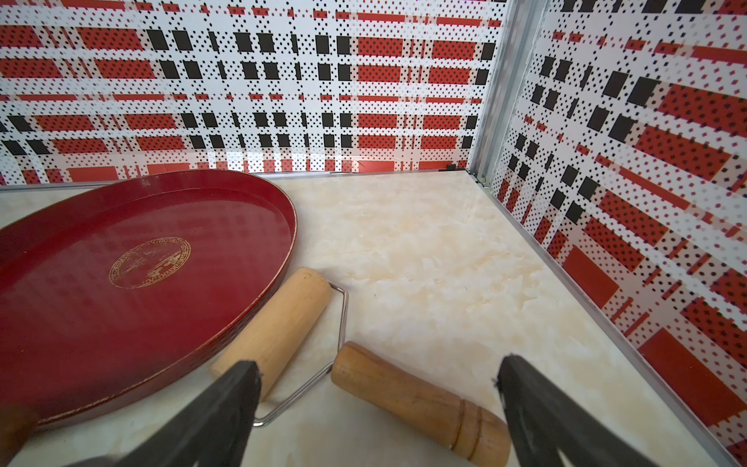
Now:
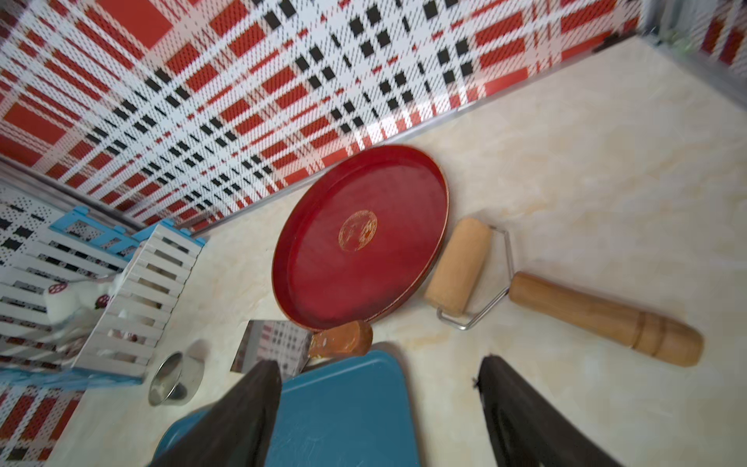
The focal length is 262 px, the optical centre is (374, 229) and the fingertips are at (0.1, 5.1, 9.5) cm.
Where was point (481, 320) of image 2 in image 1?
[286, 411]
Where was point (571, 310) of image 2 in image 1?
[397, 396]
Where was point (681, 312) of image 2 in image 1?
[492, 403]
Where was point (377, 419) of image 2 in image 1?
out of view
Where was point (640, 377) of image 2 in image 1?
out of view
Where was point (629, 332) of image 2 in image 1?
[450, 427]
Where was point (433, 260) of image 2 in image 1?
[247, 316]
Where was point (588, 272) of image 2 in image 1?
[417, 352]
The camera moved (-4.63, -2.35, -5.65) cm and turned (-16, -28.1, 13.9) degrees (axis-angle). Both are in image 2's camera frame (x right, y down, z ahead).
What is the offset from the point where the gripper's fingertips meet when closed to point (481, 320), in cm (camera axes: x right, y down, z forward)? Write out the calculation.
Same point in image 1: (286, 411)
Lens distortion: small
Without the rotation = (286, 411) rotated by (16, 28.1, -13.9) degrees = (452, 316)
Parallax in x = 452 - 481 = -29 px
Pixels from centre = 452 - 374 = 78 px
Depth = (focal length * move right - pixels from centre * move ahead) / parallax = (262 * (-4.63) - 78 * (-5.65)) / (-29) = (-1213.06 - (-440.7)) / (-29) = -772.36 / (-29) = 26.6 cm
Right of the camera: about 10.8 cm
Down from the camera: about 8.6 cm
From the fingertips = (right, down, depth) - fingertips = (10.8, 8.6, 26.6) - (0.1, 5.1, 9.5) = (10.7, 3.5, 17.1) cm
Would the fingertips close on that exact spot? no
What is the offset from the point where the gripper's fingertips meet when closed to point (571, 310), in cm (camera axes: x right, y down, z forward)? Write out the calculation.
Same point in image 1: (397, 396)
Lens distortion: small
Without the rotation = (397, 396) rotated by (16, 28.1, -13.9) degrees = (568, 302)
Parallax in y = 302 - 310 = -8 px, too small to triangulate
Depth by eye: about 20.7 cm
Right of the camera: about 15.6 cm
Down from the camera: about 6.0 cm
From the fingertips = (right, down, depth) - fingertips = (15.6, 6.0, 20.7) - (0.1, 5.1, 9.5) = (15.5, 0.9, 11.2) cm
Would the fingertips close on that exact spot? no
